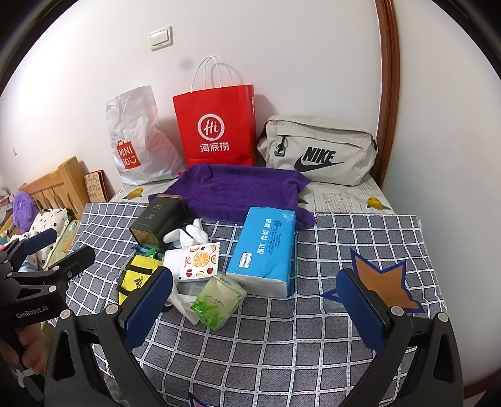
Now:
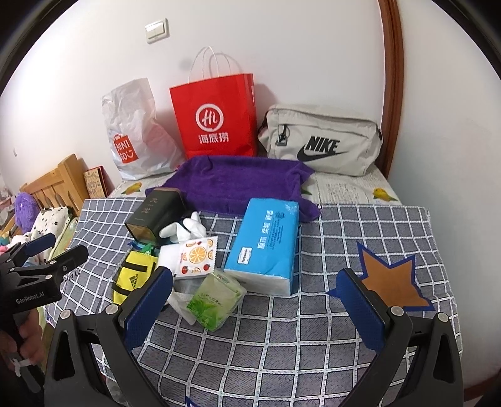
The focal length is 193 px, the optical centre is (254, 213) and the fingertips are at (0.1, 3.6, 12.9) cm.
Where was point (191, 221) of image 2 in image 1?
[193, 227]
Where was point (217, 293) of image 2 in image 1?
[220, 295]
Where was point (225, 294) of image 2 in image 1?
[228, 295]
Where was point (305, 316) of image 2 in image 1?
[301, 316]
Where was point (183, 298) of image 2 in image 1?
[187, 300]
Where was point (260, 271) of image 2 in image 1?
[260, 274]
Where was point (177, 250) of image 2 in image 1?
[182, 255]
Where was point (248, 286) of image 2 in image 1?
[248, 288]
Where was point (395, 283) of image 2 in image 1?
[386, 287]
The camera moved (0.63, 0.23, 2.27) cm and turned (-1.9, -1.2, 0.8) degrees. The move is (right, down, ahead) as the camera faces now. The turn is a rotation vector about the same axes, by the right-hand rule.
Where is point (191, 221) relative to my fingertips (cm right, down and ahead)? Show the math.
Match in image 1: (193, 227)
Lens distortion: small
With the camera's turn undone = (193, 227) rotated by (1.9, 1.2, -0.8) degrees = (198, 221)
Disparity in x = 198 − 191 = 7 px, too small to triangulate
Depth ≈ 35.6 cm
Right of the camera ≈ -12.1 cm
Down from the camera ≈ 1.5 cm
Offset = (right, down, depth) − fingertips = (-12.1, 1.5, 35.6) − (0.1, 3.6, 12.9) = (-12.2, -2.1, 22.7) cm
Is that point where the fingertips would close? no
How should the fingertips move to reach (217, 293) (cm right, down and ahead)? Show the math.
Match in image 1: (220, 295)
Lens distortion: small
With the camera's turn undone = (220, 295) rotated by (1.9, 1.2, -0.8) degrees = (226, 288)
Disparity in x = 226 − 217 = 9 px, too small to triangulate
Depth ≈ 22.3 cm
Right of the camera ≈ -4.6 cm
Down from the camera ≈ 10.0 cm
Offset = (right, down, depth) − fingertips = (-4.6, 10.0, 22.3) − (0.1, 3.6, 12.9) = (-4.7, 6.4, 9.4) cm
Is that point where the fingertips would close? no
